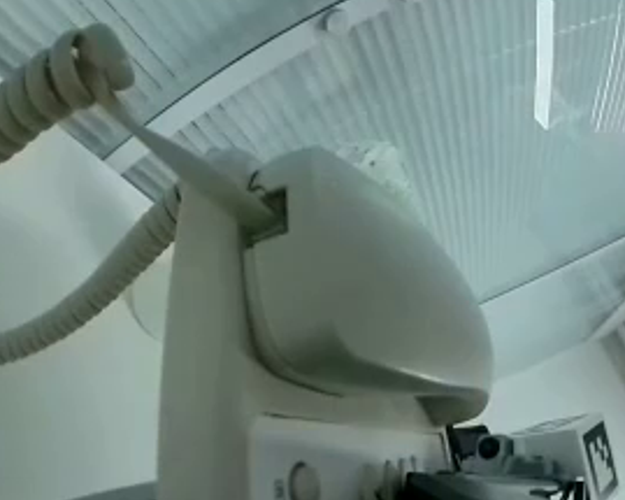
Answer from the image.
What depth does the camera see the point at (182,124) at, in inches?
Around 16.2 inches
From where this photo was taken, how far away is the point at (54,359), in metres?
Around 0.226 metres
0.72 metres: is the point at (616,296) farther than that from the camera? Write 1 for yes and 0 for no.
1
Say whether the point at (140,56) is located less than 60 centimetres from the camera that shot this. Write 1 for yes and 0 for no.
1
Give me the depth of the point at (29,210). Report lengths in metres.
Around 0.264 metres
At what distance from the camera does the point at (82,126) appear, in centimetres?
Around 36.8 centimetres
